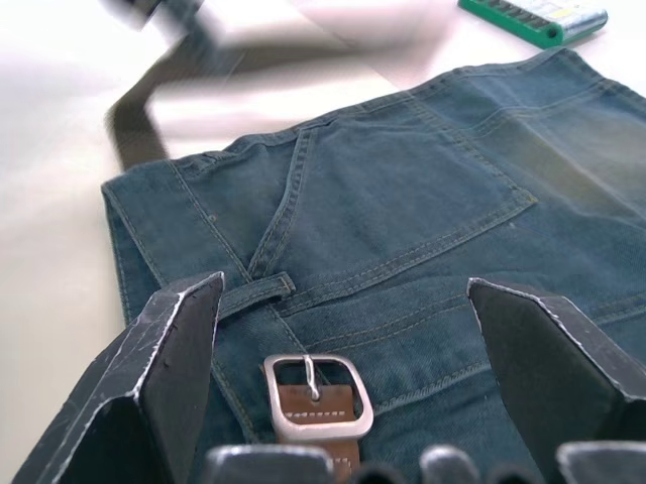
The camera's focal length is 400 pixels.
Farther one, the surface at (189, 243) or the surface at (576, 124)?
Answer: The surface at (576, 124) is more distant.
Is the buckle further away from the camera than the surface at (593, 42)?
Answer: no
